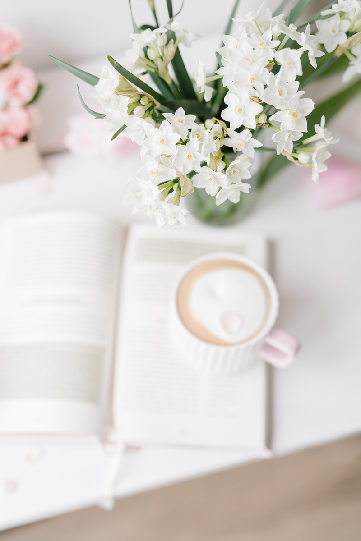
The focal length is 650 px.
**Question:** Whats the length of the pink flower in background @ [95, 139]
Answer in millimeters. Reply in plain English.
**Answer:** The true length of the pink flower in background @ [95, 139], not its pixel size, is 73 mm.

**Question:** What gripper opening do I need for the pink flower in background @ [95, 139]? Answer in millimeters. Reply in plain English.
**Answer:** The pink flower in background @ [95, 139] measures 38 mm across.

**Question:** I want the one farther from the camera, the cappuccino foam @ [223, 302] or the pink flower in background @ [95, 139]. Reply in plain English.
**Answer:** Between the cappuccino foam @ [223, 302] and the pink flower in background @ [95, 139], the one lying at greater depth is the pink flower in background.

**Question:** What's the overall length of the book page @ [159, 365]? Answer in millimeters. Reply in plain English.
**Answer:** In real life, the book page @ [159, 365] is about 188 mm long.

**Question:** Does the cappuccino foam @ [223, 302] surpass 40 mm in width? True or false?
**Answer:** true

